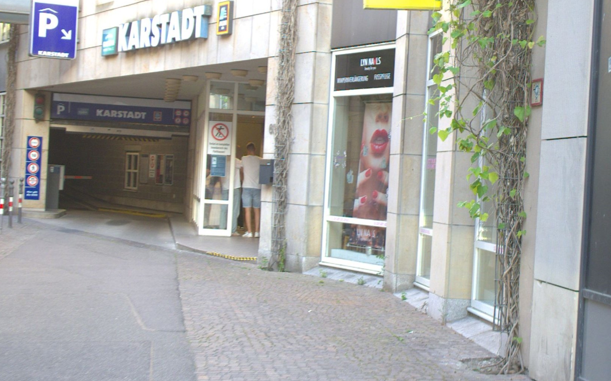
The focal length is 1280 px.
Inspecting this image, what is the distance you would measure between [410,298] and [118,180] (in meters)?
27.2

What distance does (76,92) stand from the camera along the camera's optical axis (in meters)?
32.7

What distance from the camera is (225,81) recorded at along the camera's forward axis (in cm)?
2535

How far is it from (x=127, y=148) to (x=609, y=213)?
3366cm

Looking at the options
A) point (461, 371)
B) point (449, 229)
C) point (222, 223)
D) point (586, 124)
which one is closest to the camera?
point (586, 124)

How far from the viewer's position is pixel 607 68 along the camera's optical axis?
27.0ft

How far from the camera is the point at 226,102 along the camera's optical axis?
25.4 metres

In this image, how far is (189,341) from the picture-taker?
36.2 feet

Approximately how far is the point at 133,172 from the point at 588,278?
107 ft

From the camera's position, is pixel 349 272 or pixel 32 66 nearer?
pixel 349 272

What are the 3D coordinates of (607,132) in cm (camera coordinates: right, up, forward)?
(195, 37, 824)

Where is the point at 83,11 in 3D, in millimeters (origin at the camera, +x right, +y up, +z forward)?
(-4921, 3935, 28160)

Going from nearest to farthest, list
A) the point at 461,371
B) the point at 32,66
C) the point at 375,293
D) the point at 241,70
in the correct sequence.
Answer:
the point at 461,371 → the point at 375,293 → the point at 241,70 → the point at 32,66

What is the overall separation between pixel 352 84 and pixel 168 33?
6.04m

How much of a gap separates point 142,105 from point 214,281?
56.0 feet

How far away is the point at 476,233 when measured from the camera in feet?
42.4

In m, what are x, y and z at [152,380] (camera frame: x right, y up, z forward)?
(-1.07, -1.33, 8.93)

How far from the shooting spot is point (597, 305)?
27.1 ft

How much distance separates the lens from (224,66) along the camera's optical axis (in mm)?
22527

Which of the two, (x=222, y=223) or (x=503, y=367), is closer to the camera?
(x=503, y=367)

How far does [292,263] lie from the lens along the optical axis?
1909 centimetres

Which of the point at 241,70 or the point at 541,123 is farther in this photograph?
the point at 241,70

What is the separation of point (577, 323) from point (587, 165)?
1.04 m
